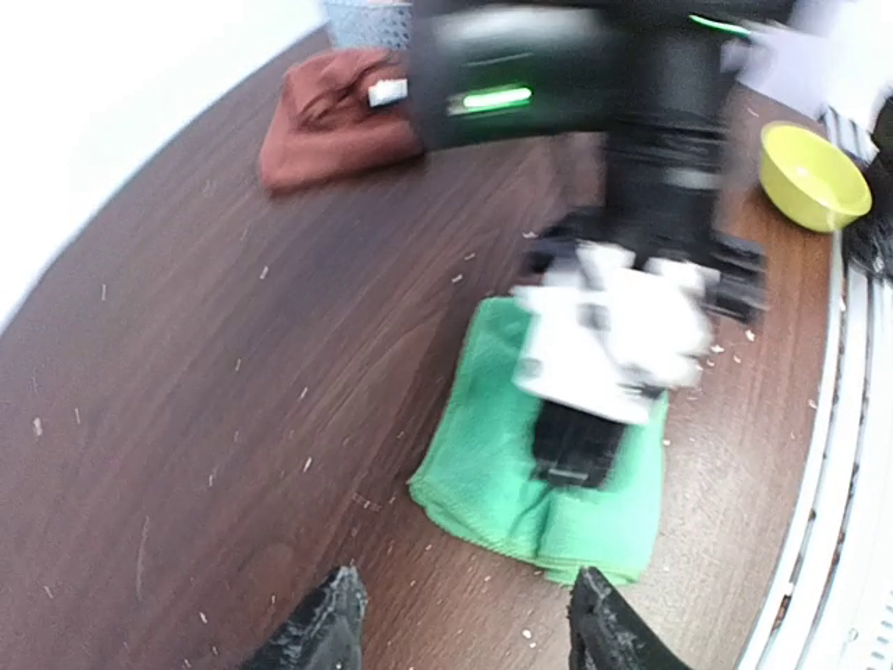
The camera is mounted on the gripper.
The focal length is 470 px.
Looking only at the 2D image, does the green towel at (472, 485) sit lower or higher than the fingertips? Higher.
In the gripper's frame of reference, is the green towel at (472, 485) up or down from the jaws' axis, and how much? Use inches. Down: 3.0 in.
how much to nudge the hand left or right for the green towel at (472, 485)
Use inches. Right: 0.2 in.
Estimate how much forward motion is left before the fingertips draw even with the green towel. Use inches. About 4.9 in.
